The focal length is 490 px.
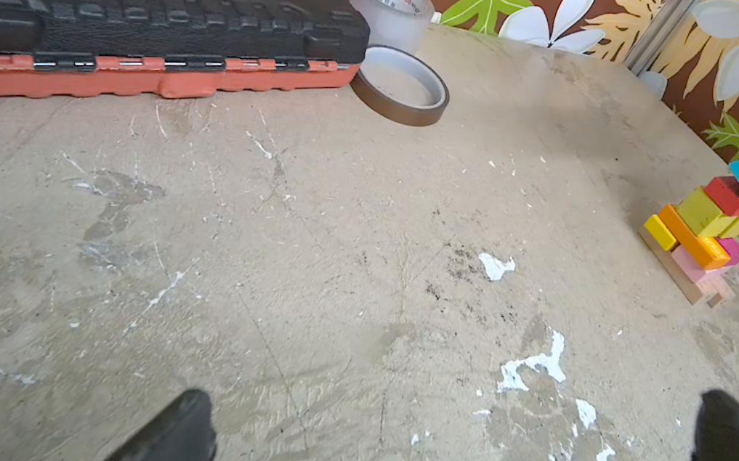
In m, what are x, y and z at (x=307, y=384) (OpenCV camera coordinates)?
(-0.025, 0.063, 0.245)

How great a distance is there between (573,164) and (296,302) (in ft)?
1.081

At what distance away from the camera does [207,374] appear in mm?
234

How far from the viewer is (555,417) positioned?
0.278 meters

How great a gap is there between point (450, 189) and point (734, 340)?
0.881ft

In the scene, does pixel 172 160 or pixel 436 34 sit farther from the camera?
pixel 436 34

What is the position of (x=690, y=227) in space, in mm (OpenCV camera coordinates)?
(271, 0, 379)

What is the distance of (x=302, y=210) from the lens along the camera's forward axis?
0.307 metres

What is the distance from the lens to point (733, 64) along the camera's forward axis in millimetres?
679

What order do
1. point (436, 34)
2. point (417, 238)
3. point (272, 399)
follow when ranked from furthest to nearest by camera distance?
point (436, 34) → point (417, 238) → point (272, 399)

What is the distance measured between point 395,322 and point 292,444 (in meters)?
0.078

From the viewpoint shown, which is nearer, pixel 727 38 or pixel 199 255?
pixel 199 255

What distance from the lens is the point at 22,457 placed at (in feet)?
0.656

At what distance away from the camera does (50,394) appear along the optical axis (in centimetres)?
21.3

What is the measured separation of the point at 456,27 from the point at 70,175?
0.453m

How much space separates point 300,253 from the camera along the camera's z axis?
0.944 feet

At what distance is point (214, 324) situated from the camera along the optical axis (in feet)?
0.815

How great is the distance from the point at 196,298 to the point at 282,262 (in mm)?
45

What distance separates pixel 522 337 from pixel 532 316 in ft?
0.064

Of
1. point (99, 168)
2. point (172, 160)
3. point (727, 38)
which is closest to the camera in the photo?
point (99, 168)

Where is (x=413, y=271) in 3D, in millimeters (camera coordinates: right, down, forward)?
(29, 22, 308)

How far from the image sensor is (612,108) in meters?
0.608

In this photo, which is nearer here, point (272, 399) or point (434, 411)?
point (272, 399)
